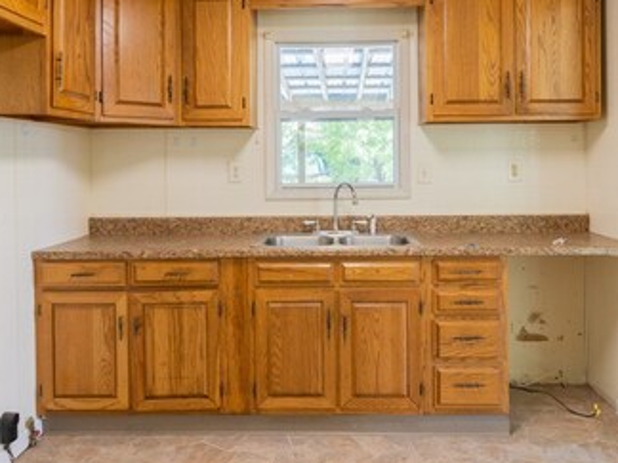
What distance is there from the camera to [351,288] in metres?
2.64

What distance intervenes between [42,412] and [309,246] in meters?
1.53

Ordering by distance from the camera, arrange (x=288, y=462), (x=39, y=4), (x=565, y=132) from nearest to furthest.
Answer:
(x=39, y=4)
(x=288, y=462)
(x=565, y=132)

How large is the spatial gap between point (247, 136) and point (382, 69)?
932mm

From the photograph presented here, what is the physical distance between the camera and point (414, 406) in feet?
8.83

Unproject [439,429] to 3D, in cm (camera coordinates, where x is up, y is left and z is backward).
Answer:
(-96, -65, -274)

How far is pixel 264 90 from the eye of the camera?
3.15 metres

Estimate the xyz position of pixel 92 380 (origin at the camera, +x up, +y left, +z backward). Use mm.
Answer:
(-702, 1050, -2725)

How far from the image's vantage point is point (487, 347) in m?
2.63

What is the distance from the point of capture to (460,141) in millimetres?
3142

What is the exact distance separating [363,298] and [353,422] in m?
0.63

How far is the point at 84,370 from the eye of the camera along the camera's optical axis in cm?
272

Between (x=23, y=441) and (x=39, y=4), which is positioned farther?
(x=23, y=441)

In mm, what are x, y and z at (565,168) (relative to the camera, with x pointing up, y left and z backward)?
(390, -1550, -3114)

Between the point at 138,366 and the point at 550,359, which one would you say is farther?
the point at 550,359

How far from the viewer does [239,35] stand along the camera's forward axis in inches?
112

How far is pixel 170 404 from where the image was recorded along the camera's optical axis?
8.98 feet

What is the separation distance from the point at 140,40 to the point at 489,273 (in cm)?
215

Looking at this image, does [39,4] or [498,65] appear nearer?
[39,4]

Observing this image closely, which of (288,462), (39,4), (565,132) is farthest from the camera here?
(565,132)

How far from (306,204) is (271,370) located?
100 centimetres

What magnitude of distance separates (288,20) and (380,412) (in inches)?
88.3

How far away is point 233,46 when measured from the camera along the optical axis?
2.84 m
